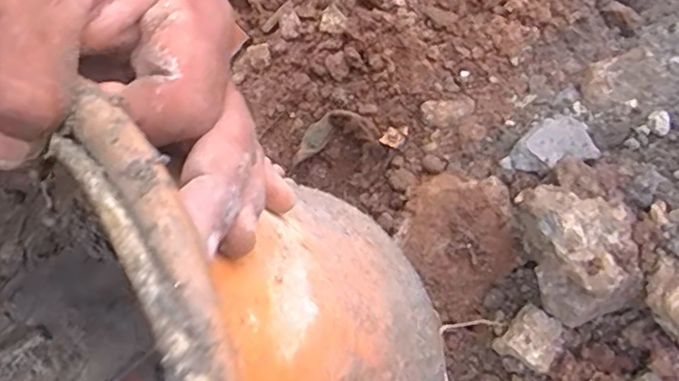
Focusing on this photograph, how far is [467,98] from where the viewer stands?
552 mm

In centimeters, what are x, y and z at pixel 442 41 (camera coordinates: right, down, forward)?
(9.7, -14.1, 56.2)

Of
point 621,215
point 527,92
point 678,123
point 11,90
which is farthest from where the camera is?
point 527,92

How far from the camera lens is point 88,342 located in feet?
1.013

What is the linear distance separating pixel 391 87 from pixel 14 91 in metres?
0.432

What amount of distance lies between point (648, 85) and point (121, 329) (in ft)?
1.458

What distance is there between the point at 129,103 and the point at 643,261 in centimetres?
35.8

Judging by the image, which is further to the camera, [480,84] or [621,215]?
[480,84]

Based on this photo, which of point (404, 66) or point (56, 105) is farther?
point (404, 66)

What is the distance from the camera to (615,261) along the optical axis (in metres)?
0.392

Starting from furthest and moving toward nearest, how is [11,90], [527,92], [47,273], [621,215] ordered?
[527,92] > [621,215] > [47,273] > [11,90]

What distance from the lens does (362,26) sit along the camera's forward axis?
22.26 inches

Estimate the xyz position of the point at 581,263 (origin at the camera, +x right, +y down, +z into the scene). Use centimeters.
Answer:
(15.8, 4.7, 38.6)

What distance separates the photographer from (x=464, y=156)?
1.752ft

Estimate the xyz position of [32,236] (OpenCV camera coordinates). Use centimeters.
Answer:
(-17.6, 2.6, 34.0)

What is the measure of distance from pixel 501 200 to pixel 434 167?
74mm

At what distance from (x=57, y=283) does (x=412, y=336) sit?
20.2 cm

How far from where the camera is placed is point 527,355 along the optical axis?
0.432 meters

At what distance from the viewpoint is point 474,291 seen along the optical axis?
47.8cm

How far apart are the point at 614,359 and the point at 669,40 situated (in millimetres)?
287

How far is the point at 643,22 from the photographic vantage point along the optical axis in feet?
1.822

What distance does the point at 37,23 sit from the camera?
157 mm

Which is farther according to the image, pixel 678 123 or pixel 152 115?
pixel 678 123
